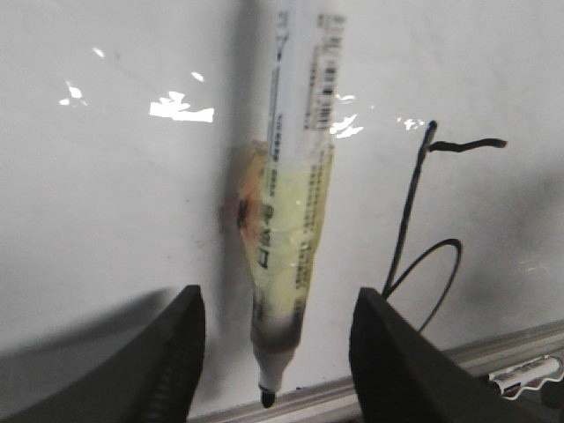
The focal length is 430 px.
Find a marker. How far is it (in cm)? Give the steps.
Location: (283, 194)
Edge pixels: (239, 194), (323, 206)
Apparent size = √((323 − 239)² + (206 − 194)²) = 85 px
Actual size ≈ 2.3 cm
Distance from the camera = focal length × actual size ÷ apparent size = 430 × 2.3 ÷ 85 = 11.6 cm
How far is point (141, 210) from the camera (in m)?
0.116
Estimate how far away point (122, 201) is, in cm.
11.3
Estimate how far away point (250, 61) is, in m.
0.116
